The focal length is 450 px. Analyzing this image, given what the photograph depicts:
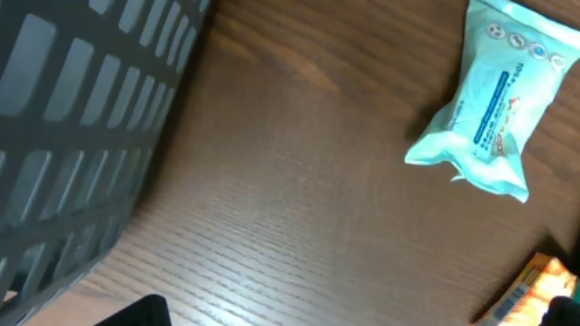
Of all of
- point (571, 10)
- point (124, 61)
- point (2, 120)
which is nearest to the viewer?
point (2, 120)

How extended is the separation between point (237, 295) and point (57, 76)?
20.6cm

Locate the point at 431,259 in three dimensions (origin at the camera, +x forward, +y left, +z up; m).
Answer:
(0.297, -0.098, -0.066)

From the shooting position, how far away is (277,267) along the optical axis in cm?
30.5

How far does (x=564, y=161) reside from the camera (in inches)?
11.42

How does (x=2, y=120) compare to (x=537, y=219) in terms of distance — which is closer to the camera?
(x=2, y=120)

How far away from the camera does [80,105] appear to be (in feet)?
0.518

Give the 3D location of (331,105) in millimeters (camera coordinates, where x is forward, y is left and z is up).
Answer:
(302, -29, 39)

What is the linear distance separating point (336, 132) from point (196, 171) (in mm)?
97

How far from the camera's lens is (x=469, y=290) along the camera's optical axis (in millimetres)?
295

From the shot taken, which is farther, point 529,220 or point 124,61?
point 529,220

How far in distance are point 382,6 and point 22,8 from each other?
23.6 cm

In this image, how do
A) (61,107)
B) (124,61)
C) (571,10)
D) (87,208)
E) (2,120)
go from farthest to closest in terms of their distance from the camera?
(571,10), (87,208), (124,61), (61,107), (2,120)

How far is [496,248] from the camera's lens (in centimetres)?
29.4

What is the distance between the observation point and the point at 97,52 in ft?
0.508

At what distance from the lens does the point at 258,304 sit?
0.306 metres

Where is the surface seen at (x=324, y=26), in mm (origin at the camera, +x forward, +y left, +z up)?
(303, -24, 92)

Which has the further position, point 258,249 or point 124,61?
point 258,249

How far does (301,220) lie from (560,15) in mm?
231

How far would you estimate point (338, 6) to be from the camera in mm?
302

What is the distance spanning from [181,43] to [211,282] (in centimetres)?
15.7

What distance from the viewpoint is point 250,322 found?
0.306 metres

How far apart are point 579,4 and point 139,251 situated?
1.140 ft
